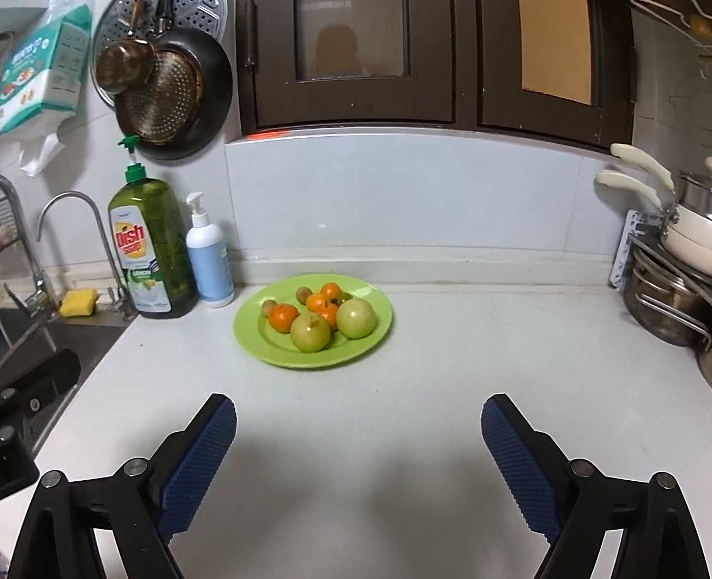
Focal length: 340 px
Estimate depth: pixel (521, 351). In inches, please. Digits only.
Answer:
16.2
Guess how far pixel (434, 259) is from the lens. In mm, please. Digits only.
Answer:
554
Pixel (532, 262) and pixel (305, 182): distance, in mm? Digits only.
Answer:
413
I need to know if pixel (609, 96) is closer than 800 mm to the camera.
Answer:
yes
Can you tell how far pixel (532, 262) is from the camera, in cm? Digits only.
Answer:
54.5
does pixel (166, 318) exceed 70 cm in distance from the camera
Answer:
no
